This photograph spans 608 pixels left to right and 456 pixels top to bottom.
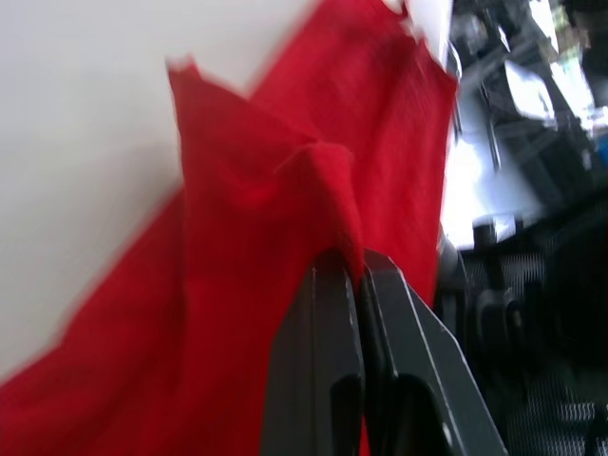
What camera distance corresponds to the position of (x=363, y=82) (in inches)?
9.27

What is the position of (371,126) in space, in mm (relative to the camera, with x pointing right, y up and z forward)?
(41, 60, 225)

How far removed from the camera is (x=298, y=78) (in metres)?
0.211

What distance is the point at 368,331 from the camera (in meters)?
0.065

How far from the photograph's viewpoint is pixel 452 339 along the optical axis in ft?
0.208

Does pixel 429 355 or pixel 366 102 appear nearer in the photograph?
pixel 429 355

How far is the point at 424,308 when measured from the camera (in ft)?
0.221

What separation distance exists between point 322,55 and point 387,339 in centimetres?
20.8

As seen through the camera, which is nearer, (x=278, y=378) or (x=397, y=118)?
(x=278, y=378)

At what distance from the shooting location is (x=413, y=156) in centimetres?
23.1

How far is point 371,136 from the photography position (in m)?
0.223

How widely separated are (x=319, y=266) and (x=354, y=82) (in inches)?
7.35

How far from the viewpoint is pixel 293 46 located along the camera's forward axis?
221 millimetres

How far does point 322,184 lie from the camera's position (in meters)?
0.081

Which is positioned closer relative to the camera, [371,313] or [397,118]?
[371,313]

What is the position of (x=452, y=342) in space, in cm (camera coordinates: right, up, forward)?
(2.5, -2.0, 6.3)

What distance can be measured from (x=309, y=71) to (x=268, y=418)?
201mm

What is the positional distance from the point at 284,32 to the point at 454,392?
0.738 ft

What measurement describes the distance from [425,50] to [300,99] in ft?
0.470

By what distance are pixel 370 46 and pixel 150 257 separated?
21.1 cm

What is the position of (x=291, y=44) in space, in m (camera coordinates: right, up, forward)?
(-0.008, 0.109, 0.222)
